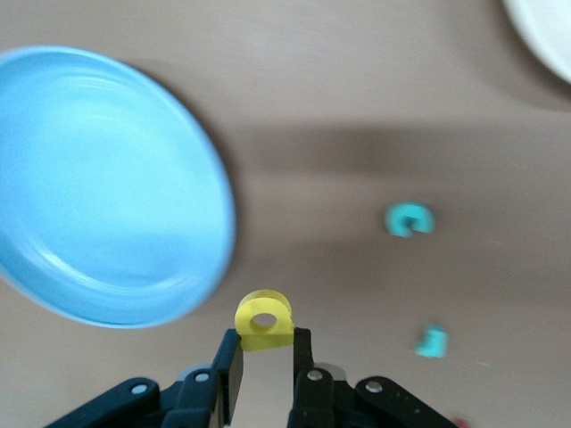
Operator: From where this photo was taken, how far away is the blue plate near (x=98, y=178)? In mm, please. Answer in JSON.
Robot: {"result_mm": 243}
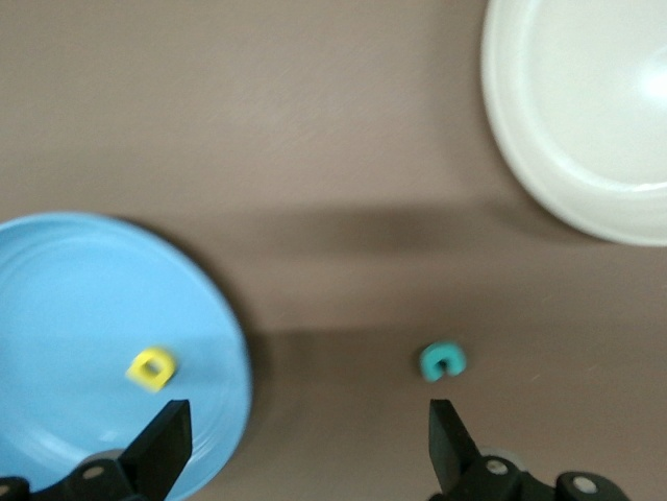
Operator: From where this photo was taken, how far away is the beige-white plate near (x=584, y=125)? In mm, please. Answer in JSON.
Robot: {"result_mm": 215}
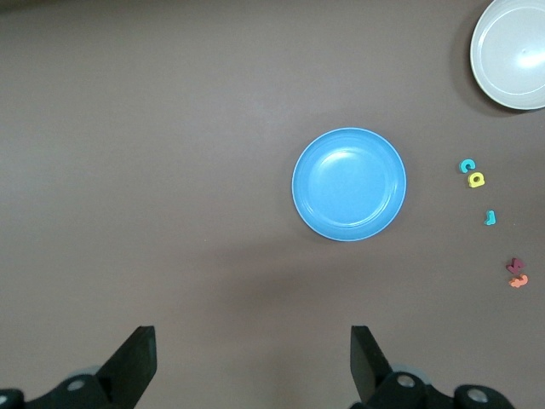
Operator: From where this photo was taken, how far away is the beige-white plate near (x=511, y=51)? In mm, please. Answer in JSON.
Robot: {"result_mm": 547}
